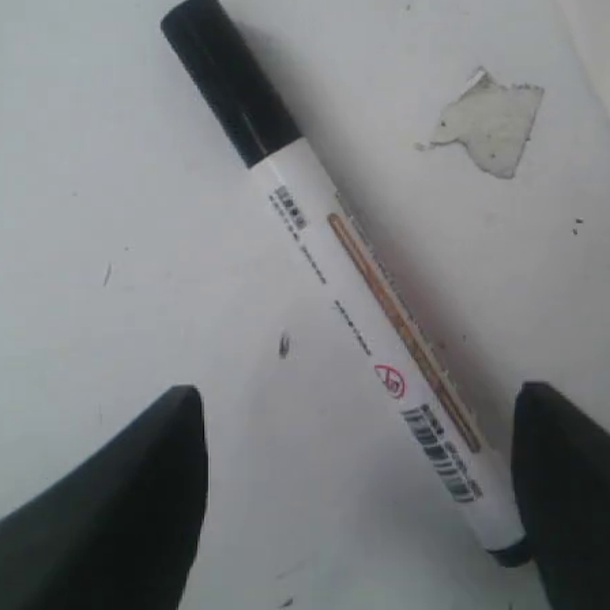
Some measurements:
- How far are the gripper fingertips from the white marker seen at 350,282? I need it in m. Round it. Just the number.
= 0.03
